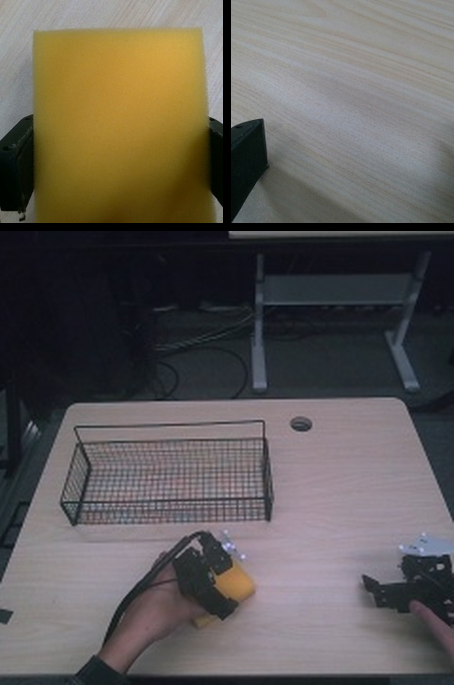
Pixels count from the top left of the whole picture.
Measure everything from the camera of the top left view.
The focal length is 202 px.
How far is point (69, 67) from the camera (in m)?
0.072
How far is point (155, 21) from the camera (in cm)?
11.5
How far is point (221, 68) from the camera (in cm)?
11.4
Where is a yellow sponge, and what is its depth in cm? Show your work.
Pixel: (120, 122)
Endpoints: (33, 125), (208, 125)
Apparent size = 208 - 33 = 175 px
True size ≈ 6.8 cm
Distance = focal length × true size / apparent size = 202 × 6.8 / 175 = 7.8 cm
